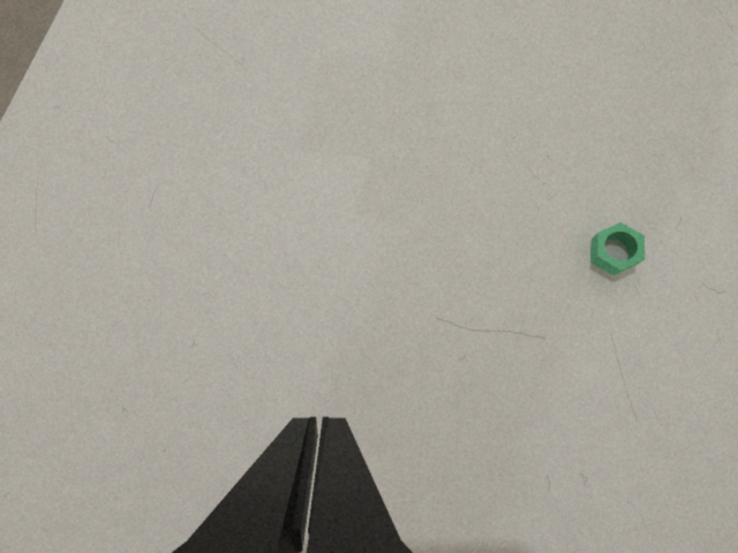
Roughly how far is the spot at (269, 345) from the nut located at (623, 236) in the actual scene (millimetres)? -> 114mm
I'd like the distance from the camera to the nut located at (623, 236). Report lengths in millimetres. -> 139mm
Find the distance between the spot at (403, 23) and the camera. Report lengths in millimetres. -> 173mm
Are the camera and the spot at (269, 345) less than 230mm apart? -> yes
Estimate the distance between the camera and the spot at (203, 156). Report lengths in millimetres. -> 171mm
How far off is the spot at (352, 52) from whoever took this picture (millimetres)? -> 173mm
